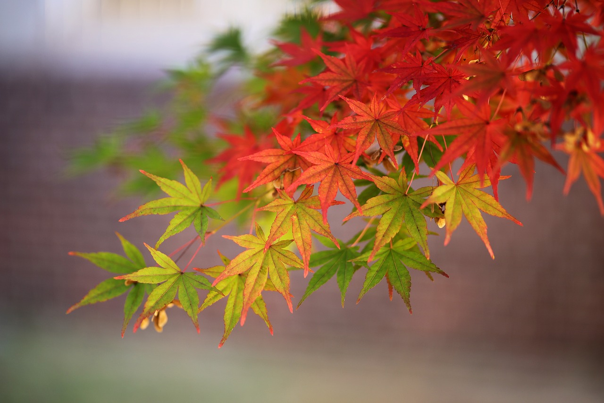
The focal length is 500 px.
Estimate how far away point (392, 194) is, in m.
0.249
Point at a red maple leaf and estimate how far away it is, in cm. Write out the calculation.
Pixel: (469, 135)
Opposite edges: (431, 174), (490, 107)
Size in pixels = sqrt((490 - 431)**2 + (174 - 107)**2) = 89 px
True size ~ 4.0 cm
Distance from the camera = focal length * true size / size in pixels = 500 * 4.0 / 89 = 22.5 cm
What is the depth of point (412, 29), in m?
0.269
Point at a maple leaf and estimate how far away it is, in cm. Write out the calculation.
Pixel: (169, 287)
Opposite edges: (113, 277), (219, 291)
Size in pixels = sqrt((219 - 113)**2 + (291 - 277)**2) = 107 px
True size ~ 5.5 cm
Distance from the camera = focal length * true size / size in pixels = 500 * 5.5 / 107 = 25.7 cm
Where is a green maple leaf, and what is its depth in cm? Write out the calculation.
Pixel: (180, 203)
Opposite edges: (120, 220), (217, 211)
Size in pixels = sqrt((217 - 120)**2 + (220 - 211)**2) = 97 px
True size ~ 5.3 cm
Distance from the camera = focal length * true size / size in pixels = 500 * 5.3 / 97 = 27.3 cm
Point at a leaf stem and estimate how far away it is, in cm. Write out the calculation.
Pixel: (418, 161)
Opposite edges: (406, 193), (431, 124)
Size in pixels = sqrt((431 - 406)**2 + (193 - 124)**2) = 73 px
True size ~ 3.6 cm
Distance from the camera = focal length * true size / size in pixels = 500 * 3.6 / 73 = 24.7 cm
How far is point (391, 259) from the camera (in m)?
0.267
